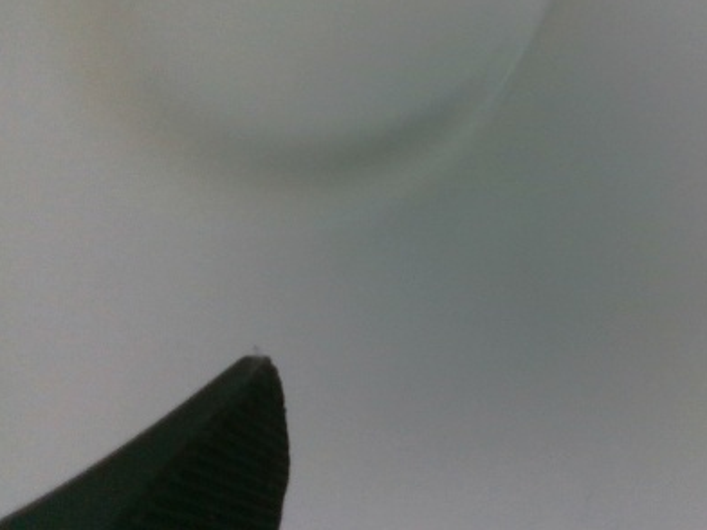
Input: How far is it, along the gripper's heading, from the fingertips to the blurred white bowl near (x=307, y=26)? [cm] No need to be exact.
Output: 19 cm
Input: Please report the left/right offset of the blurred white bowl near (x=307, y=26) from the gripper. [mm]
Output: 70 mm left
